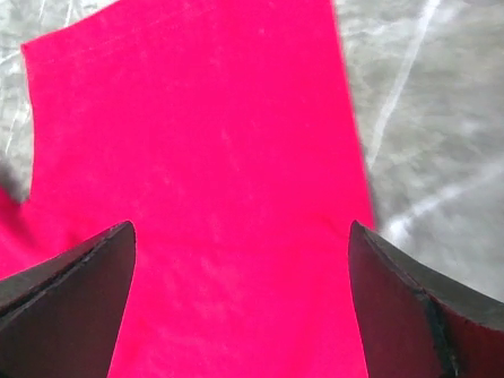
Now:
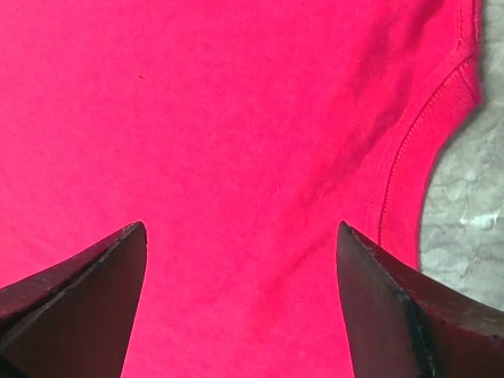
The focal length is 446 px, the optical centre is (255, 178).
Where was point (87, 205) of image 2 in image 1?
hidden
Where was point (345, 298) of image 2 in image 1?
on the gripper
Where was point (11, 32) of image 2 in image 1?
out of view
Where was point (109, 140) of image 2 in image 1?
hidden
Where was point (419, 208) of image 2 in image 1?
hidden
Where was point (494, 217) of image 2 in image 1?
out of view
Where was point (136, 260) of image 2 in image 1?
on the gripper
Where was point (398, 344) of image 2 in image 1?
on the gripper
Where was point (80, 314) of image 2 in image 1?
on the gripper
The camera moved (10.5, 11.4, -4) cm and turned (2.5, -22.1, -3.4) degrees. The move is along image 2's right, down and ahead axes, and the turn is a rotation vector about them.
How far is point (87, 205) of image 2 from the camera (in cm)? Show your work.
Match in image 1: hidden, so can't triangulate
Depth by eye ≈ 38.3 cm
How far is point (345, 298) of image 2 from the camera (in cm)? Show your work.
Match in image 1: it moves with the camera, so can't triangulate
Depth by eye ≈ 13.0 cm
